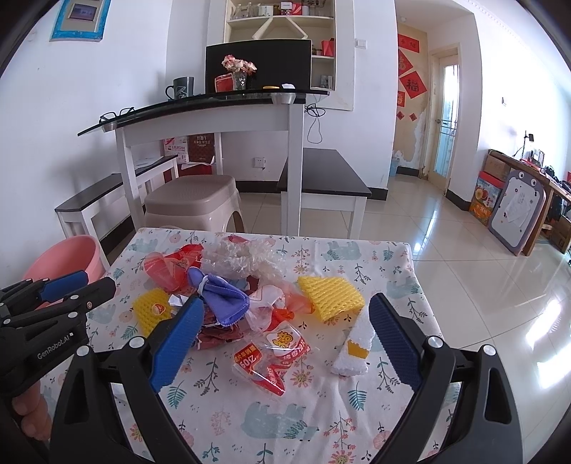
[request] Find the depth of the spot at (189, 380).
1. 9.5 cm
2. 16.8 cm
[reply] 2
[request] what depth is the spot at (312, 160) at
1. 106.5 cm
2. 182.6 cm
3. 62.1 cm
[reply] 1
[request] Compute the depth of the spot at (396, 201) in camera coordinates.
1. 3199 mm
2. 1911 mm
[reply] 2
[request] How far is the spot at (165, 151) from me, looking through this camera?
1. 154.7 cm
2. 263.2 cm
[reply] 1
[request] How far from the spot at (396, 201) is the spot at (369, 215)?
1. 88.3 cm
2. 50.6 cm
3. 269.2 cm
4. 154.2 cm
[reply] 2
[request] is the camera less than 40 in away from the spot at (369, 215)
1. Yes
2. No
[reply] 2
